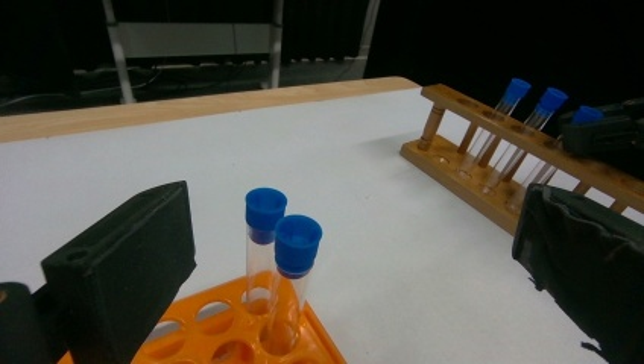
please estimate depth for point x=122, y=240
Give it in centimeters. A rough figure will do. Answer: Approximately 6 cm
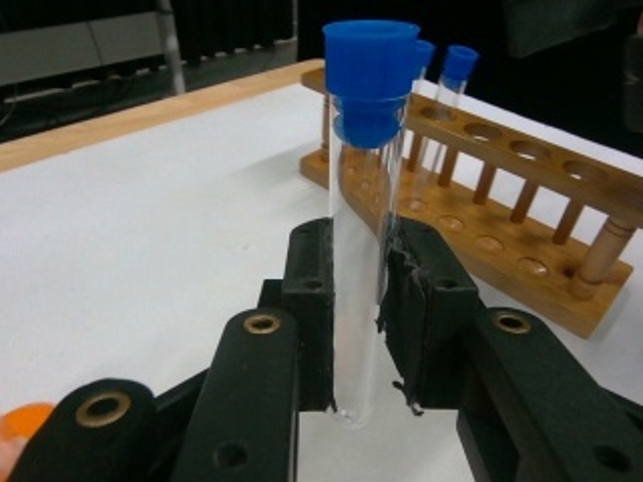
please estimate depth for point x=601, y=59
Give it in centimeters. A rough figure will do. Answer: Approximately 83 cm
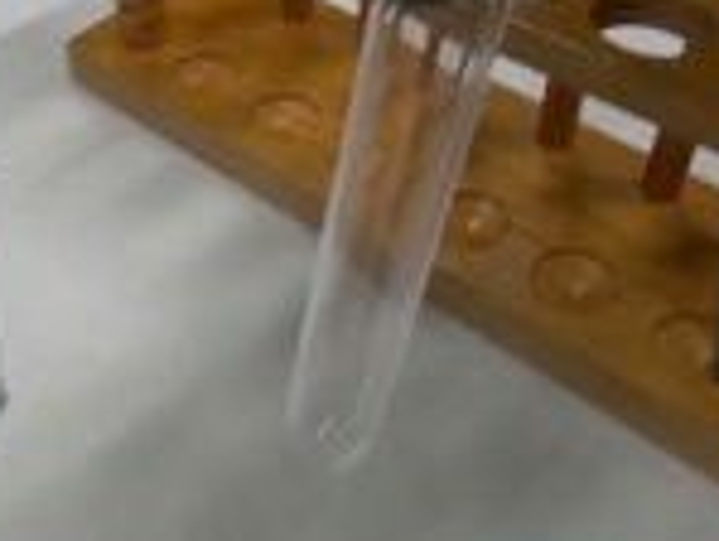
please estimate depth for point x=127, y=137
Give it in centimeters. A rough figure will do. Answer: Approximately 30 cm
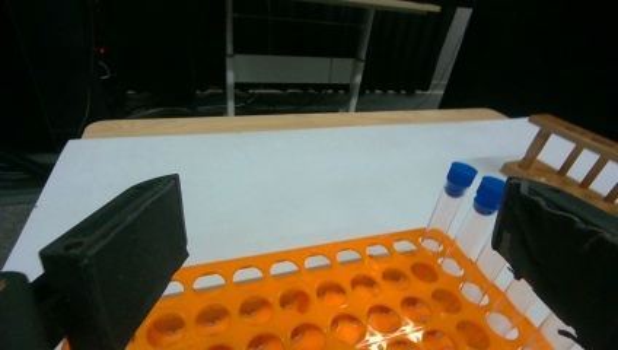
please estimate depth for point x=286, y=99
Give it in centimeters. A rough figure will do. Answer: Approximately 223 cm
